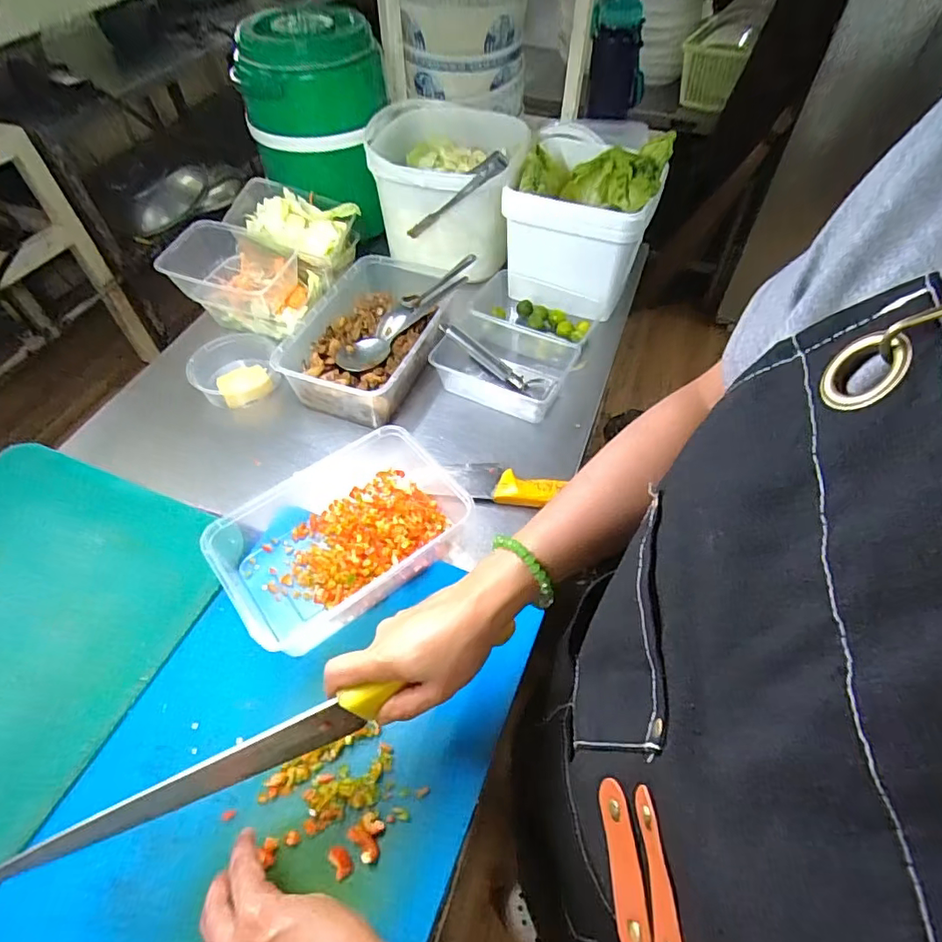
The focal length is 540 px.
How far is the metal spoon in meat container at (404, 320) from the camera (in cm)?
71.7
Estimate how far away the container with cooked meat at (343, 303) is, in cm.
73.2
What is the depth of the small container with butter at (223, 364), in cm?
72.5
